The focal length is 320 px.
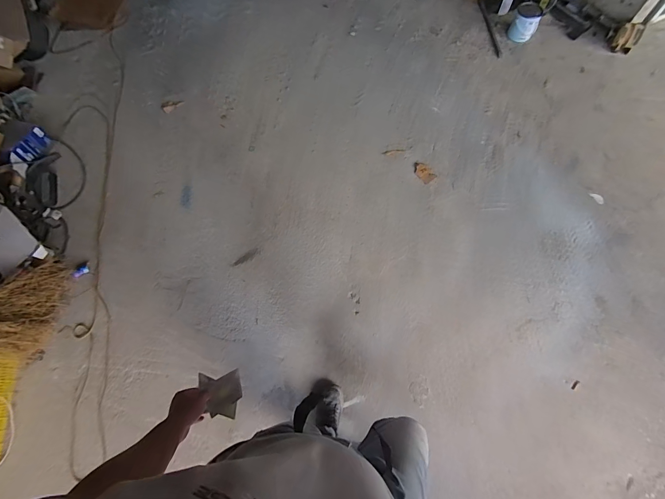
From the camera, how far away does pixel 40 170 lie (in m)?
2.04

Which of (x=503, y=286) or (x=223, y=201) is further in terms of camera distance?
(x=223, y=201)

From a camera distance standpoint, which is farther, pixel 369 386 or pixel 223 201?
pixel 223 201

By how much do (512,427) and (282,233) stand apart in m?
1.43

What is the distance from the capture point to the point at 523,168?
6.216 feet

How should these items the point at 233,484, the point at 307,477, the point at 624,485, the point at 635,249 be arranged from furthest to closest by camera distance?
the point at 635,249 → the point at 624,485 → the point at 307,477 → the point at 233,484

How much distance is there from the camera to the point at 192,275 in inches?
67.66

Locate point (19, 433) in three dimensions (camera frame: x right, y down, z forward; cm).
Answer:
(-145.5, 85.4, 148.0)

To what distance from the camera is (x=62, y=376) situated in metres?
1.59

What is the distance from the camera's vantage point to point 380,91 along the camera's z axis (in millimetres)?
2134

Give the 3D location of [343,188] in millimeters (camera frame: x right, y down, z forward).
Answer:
(62, -359, 1879)

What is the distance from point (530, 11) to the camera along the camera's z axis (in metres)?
2.11

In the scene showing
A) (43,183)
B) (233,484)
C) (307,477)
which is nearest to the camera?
(233,484)

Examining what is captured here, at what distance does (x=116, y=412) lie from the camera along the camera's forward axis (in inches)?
58.96

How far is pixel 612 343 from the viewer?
1.49 meters

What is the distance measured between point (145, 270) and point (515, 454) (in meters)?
1.97

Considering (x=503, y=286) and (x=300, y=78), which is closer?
(x=503, y=286)

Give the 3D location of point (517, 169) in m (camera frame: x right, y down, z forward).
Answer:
(1.098, -0.475, 1.892)

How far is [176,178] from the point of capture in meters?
1.98

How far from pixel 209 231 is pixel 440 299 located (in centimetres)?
133.1

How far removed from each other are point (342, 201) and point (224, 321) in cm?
91.3

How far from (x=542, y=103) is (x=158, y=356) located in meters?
2.73

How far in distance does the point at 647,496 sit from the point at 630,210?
4.328ft
